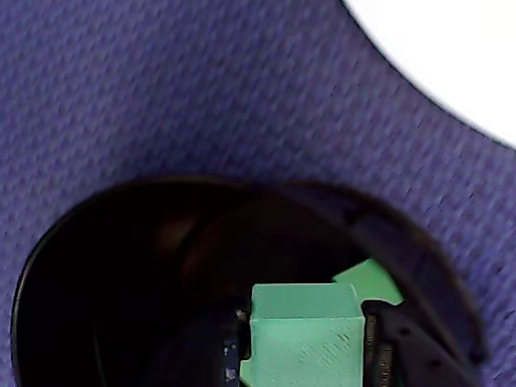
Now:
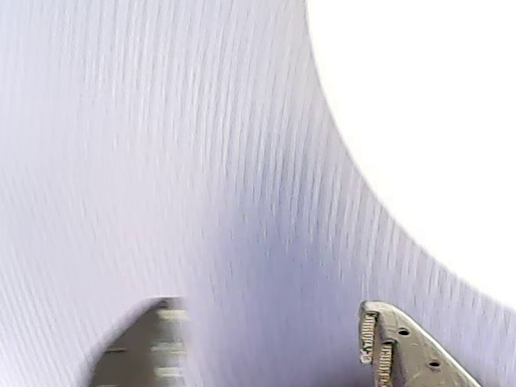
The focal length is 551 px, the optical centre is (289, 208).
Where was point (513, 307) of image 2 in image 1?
[501, 133]
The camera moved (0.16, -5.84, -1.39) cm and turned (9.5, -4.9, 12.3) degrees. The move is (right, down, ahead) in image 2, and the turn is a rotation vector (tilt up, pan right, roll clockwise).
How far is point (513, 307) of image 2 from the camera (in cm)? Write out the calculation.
Same point in image 1: (501, 133)
Lens distortion: too large to triangulate
Depth ≈ 21.3 cm
